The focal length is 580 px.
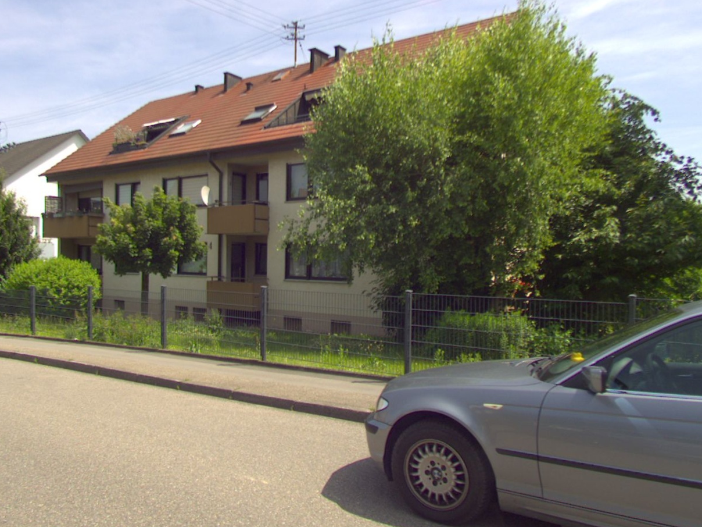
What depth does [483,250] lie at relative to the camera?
14385 mm

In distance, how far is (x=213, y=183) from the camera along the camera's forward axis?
21.8m

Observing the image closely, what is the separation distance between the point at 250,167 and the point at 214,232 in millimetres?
3259

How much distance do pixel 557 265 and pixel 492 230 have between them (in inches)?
81.0

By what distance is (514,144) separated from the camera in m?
11.3

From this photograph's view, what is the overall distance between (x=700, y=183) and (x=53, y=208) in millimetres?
25811

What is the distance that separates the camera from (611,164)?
1430 centimetres

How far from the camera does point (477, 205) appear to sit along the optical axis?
12.1 meters

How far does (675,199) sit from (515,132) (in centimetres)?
325

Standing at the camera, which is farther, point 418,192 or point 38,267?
point 38,267

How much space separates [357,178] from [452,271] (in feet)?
8.95

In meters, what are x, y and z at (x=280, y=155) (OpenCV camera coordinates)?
(-2.46, -3.67, 20.08)

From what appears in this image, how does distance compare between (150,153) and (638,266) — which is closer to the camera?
(638,266)

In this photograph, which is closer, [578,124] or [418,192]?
[418,192]

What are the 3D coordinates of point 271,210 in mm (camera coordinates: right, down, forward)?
(-2816, -1812, 20287)

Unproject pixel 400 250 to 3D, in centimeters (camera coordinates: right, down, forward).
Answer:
(101, -27, 1280)

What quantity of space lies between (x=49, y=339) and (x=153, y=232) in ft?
14.7

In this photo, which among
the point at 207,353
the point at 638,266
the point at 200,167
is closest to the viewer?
the point at 207,353

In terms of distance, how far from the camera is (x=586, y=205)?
1267cm

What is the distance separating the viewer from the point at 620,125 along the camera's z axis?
1400 centimetres

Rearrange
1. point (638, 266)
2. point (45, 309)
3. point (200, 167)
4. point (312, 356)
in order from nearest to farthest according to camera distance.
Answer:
1. point (312, 356)
2. point (638, 266)
3. point (45, 309)
4. point (200, 167)

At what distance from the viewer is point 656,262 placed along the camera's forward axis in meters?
12.1

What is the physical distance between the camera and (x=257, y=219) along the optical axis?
781 inches
